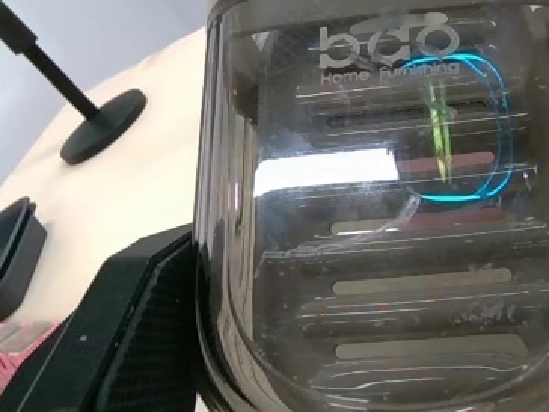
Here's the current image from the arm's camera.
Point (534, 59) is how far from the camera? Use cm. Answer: 8.7
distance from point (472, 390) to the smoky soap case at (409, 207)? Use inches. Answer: 1.1
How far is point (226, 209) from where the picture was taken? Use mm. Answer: 93
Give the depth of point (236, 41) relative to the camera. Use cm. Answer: 10.0
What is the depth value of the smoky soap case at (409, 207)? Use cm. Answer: 8.8
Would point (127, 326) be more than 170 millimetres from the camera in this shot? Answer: No
